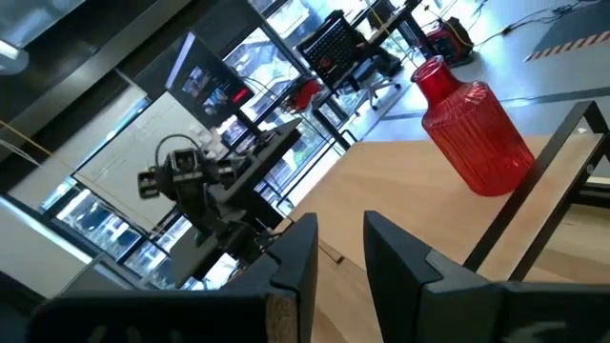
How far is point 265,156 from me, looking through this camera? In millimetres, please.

1215

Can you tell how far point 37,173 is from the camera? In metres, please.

2.788

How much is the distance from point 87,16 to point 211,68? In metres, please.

2.529

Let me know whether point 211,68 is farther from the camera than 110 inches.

no

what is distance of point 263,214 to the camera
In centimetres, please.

119.7

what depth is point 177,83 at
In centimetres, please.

142.5

